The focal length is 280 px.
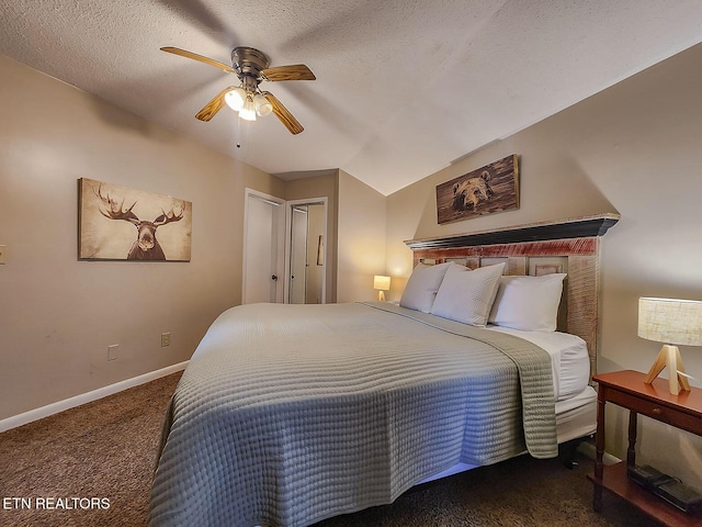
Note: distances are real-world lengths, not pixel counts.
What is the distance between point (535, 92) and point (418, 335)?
177cm

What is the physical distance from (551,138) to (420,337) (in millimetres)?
1718

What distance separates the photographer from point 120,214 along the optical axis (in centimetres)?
237

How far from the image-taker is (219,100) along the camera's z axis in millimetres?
1869

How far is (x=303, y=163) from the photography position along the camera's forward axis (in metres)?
3.64

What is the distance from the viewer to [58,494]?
1312 mm

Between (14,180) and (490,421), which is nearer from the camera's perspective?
(490,421)

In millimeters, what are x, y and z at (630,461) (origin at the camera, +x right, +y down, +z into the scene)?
(1353, 960, 1368)

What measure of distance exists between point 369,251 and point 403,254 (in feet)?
1.79

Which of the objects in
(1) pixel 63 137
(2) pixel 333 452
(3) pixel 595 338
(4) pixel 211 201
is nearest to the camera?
(2) pixel 333 452

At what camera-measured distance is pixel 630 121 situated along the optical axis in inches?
62.4

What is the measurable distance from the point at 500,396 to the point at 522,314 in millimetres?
764

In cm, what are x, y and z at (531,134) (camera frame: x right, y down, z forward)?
(137, -98, 214)

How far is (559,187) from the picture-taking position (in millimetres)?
1950

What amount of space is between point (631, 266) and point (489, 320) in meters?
0.82

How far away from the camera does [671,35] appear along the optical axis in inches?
53.2

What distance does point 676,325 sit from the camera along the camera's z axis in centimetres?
113

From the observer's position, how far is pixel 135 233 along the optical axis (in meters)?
2.48

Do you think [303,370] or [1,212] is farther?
[1,212]

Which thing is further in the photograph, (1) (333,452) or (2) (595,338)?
(2) (595,338)

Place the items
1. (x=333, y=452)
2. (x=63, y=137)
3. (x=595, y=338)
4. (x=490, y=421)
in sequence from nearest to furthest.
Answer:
(x=333, y=452) < (x=490, y=421) < (x=595, y=338) < (x=63, y=137)

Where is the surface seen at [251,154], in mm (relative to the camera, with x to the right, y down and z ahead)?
(-1187, -1305, 3373)

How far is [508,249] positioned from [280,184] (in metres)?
3.21
